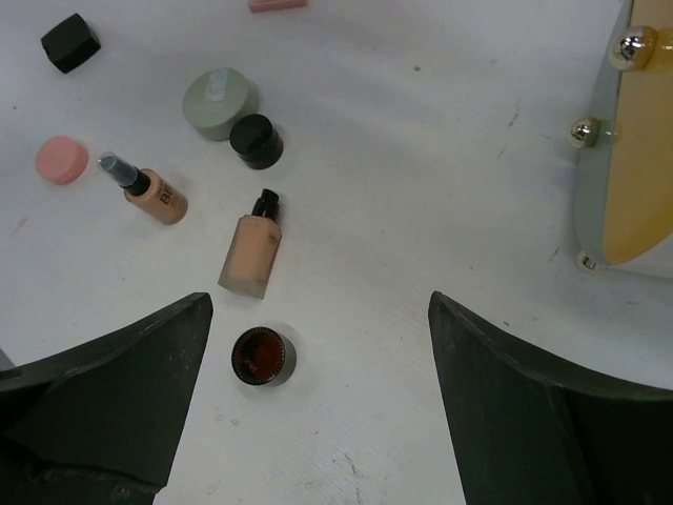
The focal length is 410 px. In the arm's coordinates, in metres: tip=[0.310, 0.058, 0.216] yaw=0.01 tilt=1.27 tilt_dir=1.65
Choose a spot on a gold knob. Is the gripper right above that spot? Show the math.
Gold knob: pixel (632, 49)
Where the gripper would land: (381, 370)
Gap right in the picture ≈ 0.156 m
Gap up in the picture ≈ 0.145 m
Picture right, in the arm's axes = (cos(yaw), sin(yaw)) = (cos(0.01), sin(0.01)) = (1.000, 0.010)
Picture up, in the arm's axes = (-sin(yaw), cos(yaw)) = (-0.010, 1.000)
Move = gap right × picture right + gap up × picture up = 0.156 × (1.000, 0.010) + 0.145 × (-0.010, 1.000) = (0.155, 0.147) m
New position = tip + move = (0.310, 0.058) + (0.155, 0.147) = (0.465, 0.205) m
Distance to move = √(0.155² + 0.147²) = 0.214 m
Lined up (within 0.02 m)? 0.214 ≥ 0.02, so no
